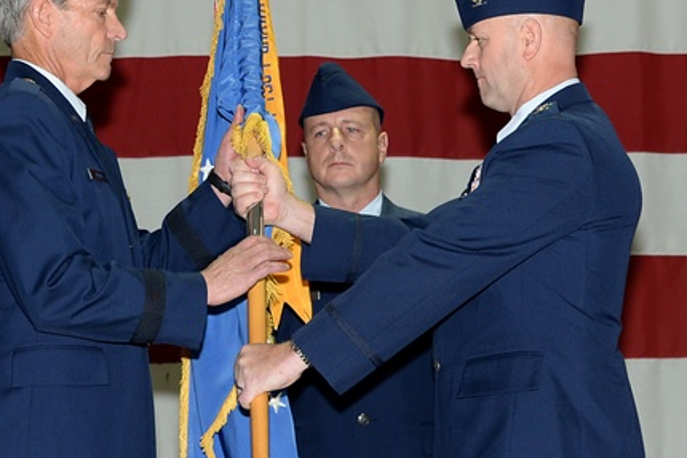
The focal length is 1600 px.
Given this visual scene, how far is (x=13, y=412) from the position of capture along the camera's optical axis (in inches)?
115

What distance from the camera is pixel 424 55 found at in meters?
5.13

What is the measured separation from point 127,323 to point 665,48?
2.69 metres

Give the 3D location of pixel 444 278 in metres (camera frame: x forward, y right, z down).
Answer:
(2.97, 0.19, 0.09)

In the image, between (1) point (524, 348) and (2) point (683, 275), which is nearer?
(1) point (524, 348)

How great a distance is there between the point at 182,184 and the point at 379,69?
2.36 feet

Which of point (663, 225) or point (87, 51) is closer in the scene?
point (87, 51)

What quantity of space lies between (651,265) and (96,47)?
91.9 inches

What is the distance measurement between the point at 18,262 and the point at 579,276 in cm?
103

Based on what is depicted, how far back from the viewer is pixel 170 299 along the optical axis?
309 centimetres

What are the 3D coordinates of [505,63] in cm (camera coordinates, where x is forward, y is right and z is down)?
(320, 32, -33)

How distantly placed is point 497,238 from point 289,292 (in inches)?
26.2

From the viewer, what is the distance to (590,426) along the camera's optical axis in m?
2.91

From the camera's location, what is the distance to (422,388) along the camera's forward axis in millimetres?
3897

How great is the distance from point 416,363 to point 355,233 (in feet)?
1.84

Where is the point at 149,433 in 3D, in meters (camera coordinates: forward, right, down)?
(3.09, -0.37, 0.39)

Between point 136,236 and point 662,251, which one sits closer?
point 136,236

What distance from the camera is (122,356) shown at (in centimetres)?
307

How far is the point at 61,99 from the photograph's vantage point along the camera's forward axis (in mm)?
3134

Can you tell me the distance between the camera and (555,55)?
10.5ft

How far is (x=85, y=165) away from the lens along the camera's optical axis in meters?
3.11
